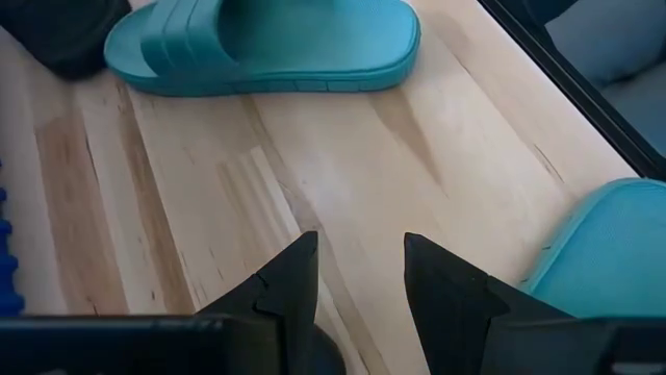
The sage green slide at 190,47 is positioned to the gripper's left.
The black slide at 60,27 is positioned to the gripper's left.
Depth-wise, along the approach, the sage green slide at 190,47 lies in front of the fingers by 6.5in.
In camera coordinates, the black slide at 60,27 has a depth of 11.6in.
